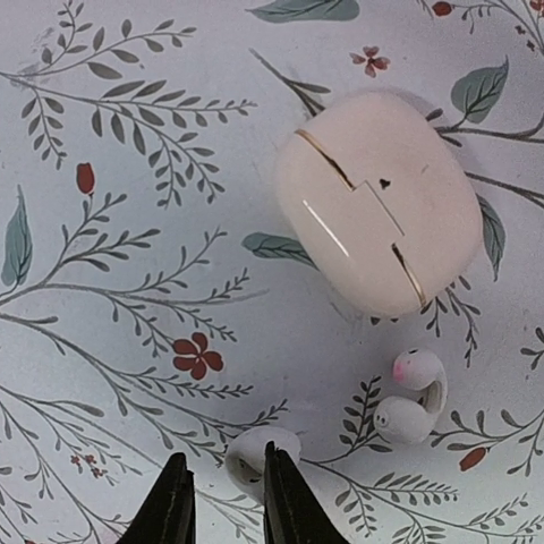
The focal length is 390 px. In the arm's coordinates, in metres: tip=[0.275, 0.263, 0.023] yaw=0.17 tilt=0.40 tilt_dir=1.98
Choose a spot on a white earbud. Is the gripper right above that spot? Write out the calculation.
White earbud: at (404, 422)
Where the gripper would land: (231, 442)
Offset right in the picture ≈ 0.048 m
Offset up in the picture ≈ 0.009 m
Picture right, in the arm's axes = (cos(yaw), sin(yaw)) = (cos(0.17), sin(0.17)) = (0.986, 0.169)
Picture up, in the arm's axes = (-sin(yaw), cos(yaw)) = (-0.169, 0.986)
Move = offset right * picture right + offset up * picture up = 0.048 * (0.986, 0.169) + 0.009 * (-0.169, 0.986) = (0.046, 0.017) m
Target = tip + move = (0.275, 0.263) + (0.046, 0.017) = (0.321, 0.280) m
Length of the move = sqrt(0.046^2 + 0.017^2) = 0.049 m
Lined up (within 0.02 m)? 0.049 >= 0.02, so no
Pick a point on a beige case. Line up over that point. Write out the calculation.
Beige case: at (377, 198)
Where the gripper would land: (231, 442)
Offset right in the picture ≈ 0.036 m
Offset up in the picture ≈ 0.067 m
Picture right, in the arm's axes = (cos(yaw), sin(yaw)) = (cos(0.17), sin(0.17)) = (0.986, 0.169)
Picture up, in the arm's axes = (-sin(yaw), cos(yaw)) = (-0.169, 0.986)
Move = offset right * picture right + offset up * picture up = 0.036 * (0.986, 0.169) + 0.067 * (-0.169, 0.986) = (0.024, 0.072) m
Target = tip + move = (0.275, 0.263) + (0.024, 0.072) = (0.299, 0.335) m
Length of the move = sqrt(0.024^2 + 0.072^2) = 0.076 m
Lined up before the move (within 0.02 m)? 0.076 >= 0.02, so no
